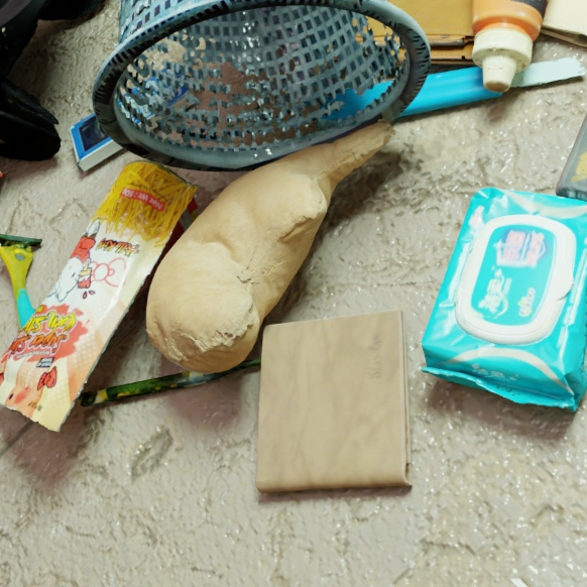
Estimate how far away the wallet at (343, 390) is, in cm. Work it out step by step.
Edge pixels: (332, 317), (332, 489)
True size parallel to the image plane ≈ 11.1 cm
Apparent size = 489 - 317 = 172 px
Focal length ≈ 930 px
Depth = focal length × true size / apparent size = 930 × 11.1 / 172 = 60.0 cm
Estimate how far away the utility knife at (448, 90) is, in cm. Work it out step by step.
Edge pixels: (340, 109), (583, 66)
True size parallel to the image plane ≈ 18.5 cm
Apparent size = √((583 - 340)² + (109 - 66)²) = 247 px
Depth = focal length × true size / apparent size = 930 × 18.5 / 247 = 69.7 cm
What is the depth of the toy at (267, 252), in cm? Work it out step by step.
Edge pixels: (373, 124), (210, 372)
True size parallel to the image plane ≈ 20.9 cm
Apparent size = √((373 - 210)² + (372 - 124)²) = 297 px
Depth = focal length × true size / apparent size = 930 × 20.9 / 297 = 65.4 cm
